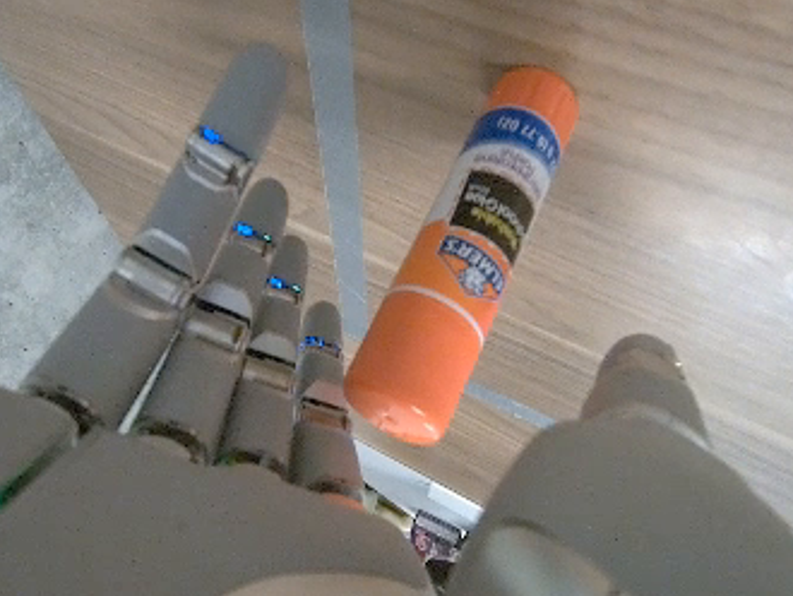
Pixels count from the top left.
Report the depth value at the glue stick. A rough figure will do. 13 cm
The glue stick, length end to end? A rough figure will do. 10 cm
